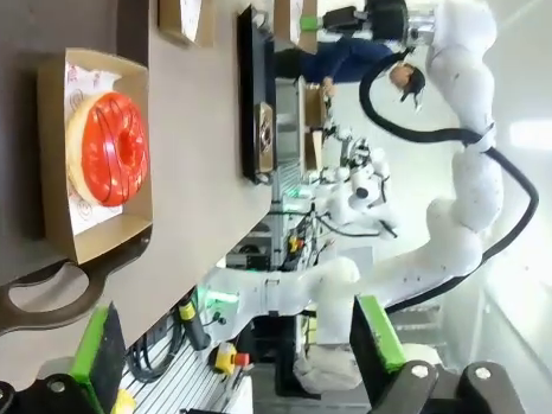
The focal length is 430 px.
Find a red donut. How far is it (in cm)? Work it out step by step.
Pixel: (106, 137)
Edges: (107, 93), (107, 205)
Span in the image = 205 - 93 = 112 px
True span ≈ 8.6 cm
Depth = focal length · true span / span in the image = 430 · 8.6 / 112 = 33.0 cm
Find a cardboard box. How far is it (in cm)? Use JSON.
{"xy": [87, 244], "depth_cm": 29.6}
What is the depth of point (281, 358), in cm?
307.8
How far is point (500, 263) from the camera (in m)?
3.512
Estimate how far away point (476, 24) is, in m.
0.645
